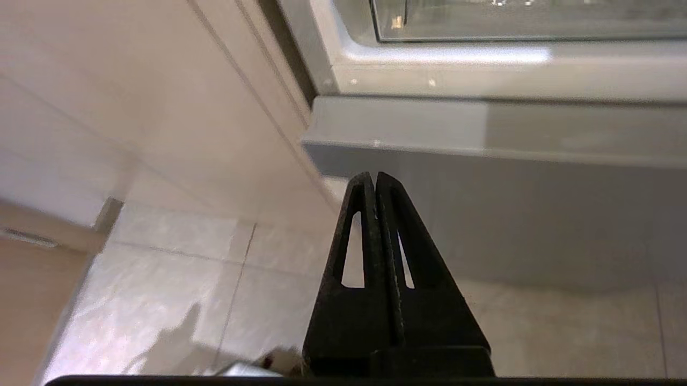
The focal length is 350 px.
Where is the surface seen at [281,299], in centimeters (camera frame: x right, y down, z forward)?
(-20.1, 35.4, 112.3)

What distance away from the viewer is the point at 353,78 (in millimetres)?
357

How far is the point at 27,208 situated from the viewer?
3.667 feet

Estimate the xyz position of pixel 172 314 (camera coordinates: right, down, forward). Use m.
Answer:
(-0.609, 0.442, 1.222)

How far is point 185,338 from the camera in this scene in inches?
46.31

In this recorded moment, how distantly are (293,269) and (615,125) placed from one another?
986 mm

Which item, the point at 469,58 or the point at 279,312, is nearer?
the point at 469,58

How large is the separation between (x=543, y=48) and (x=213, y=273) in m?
1.205

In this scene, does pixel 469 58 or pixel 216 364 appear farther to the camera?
pixel 216 364

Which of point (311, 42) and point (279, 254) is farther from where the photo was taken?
point (279, 254)

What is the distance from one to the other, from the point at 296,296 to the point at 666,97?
101.8 centimetres

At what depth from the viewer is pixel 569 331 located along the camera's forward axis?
0.885m

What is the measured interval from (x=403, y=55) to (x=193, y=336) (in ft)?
3.917

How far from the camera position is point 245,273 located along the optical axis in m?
1.191

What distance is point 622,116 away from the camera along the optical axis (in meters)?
0.307

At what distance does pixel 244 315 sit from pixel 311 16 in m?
1.059

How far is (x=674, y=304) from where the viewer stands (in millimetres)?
850

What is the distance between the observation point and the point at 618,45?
0.282 meters

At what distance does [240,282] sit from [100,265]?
2.156 feet

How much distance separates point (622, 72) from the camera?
0.940ft

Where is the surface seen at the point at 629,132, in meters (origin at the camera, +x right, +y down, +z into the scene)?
(0.253, -0.051, 0.301)
